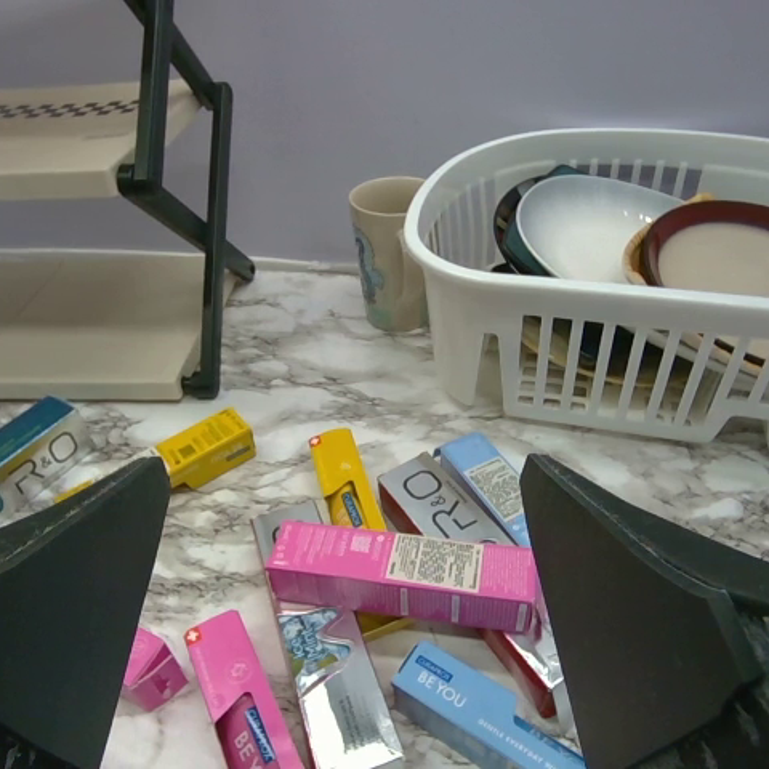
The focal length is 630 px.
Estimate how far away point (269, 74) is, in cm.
68.3
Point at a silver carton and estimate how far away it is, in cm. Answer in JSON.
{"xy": [350, 728], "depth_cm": 33.8}
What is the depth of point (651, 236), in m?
0.531
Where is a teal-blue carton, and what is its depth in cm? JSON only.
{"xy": [470, 457], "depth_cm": 48.9}
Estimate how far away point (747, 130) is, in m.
0.633
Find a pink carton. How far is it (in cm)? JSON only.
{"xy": [359, 569], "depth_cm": 37.3}
